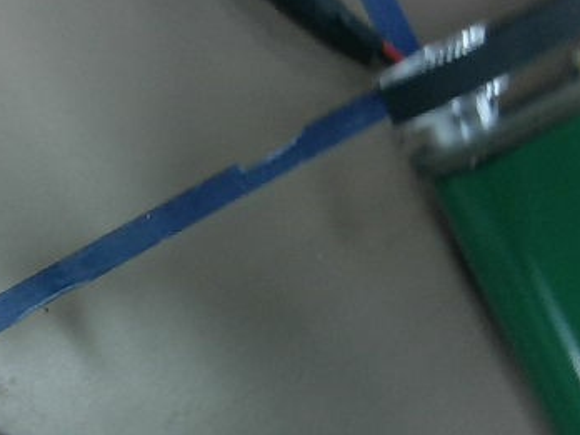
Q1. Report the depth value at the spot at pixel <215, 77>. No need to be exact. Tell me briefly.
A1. About 196 millimetres.

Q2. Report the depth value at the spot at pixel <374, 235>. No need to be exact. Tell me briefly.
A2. About 209 millimetres.

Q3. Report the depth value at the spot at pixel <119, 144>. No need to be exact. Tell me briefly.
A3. About 194 millimetres.

